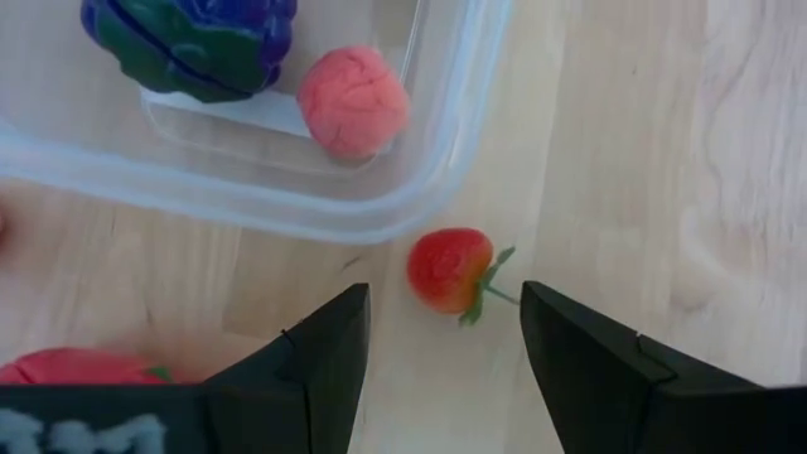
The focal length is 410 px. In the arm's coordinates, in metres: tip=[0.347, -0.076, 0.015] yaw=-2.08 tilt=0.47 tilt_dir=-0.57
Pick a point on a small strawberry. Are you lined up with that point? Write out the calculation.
Small strawberry: at (450, 270)
Spot straight below the gripper: (439, 297)
Offset right in the picture ≈ 0.003 m
Offset up in the picture ≈ 0.007 m
Picture right, in the arm's axes = (cos(yaw), sin(yaw)) = (cos(-2.08), sin(-2.08)) = (-0.487, -0.873)
Picture up, in the arm's axes = (-sin(yaw), cos(yaw)) = (0.873, -0.487)
Move = offset right × picture right + offset up × picture up = 0.003 × (-0.487, -0.873) + 0.007 × (0.873, -0.487) = (0.005, -0.006) m
New position = tip + move = (0.347, -0.076) + (0.005, -0.006) = (0.352, -0.082) m
Length of the move = √(0.005² + (-0.006)²) = 0.008 m
Lined up (within 0.02 m)? 0.008 < 0.02, so yes
